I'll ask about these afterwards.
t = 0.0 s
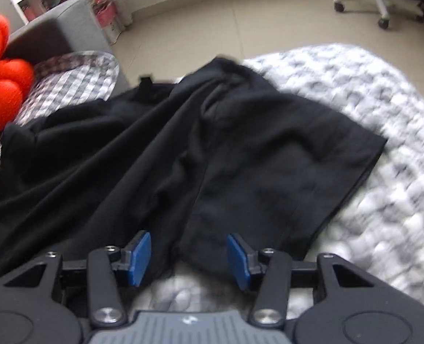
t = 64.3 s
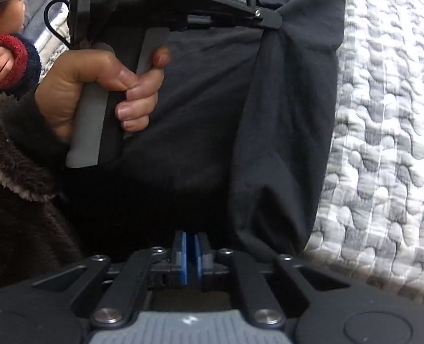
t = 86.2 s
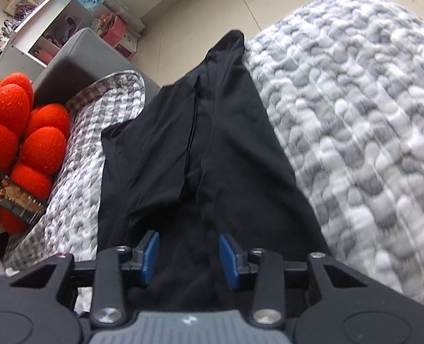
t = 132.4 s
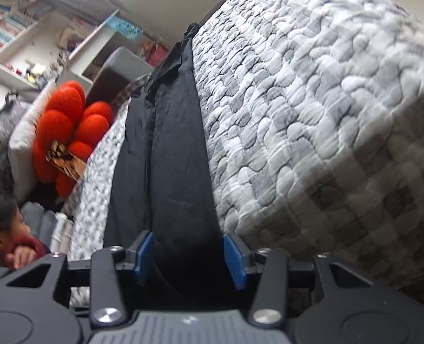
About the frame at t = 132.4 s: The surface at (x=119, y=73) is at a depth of 88.0 centimeters.
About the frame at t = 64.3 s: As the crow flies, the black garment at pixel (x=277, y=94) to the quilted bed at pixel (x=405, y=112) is 12.3 centimeters.
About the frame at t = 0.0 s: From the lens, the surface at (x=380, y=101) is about 23.1 centimeters away.
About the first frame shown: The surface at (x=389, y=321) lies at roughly 4.7 centimeters from the camera.
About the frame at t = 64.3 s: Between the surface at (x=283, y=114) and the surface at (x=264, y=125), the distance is 2.0 centimeters.
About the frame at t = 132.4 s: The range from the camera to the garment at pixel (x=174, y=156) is 28.7 centimeters.
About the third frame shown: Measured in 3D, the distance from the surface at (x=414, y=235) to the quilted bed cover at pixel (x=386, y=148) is 6.6 centimeters.
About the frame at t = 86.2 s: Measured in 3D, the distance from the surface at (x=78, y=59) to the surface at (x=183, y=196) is 54.6 centimeters.
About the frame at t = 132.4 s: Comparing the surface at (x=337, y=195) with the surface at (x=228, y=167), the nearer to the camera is the surface at (x=337, y=195).
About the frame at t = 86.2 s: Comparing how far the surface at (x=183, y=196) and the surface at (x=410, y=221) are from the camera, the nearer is the surface at (x=410, y=221).
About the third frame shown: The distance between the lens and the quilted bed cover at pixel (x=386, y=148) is 16.9 centimeters.
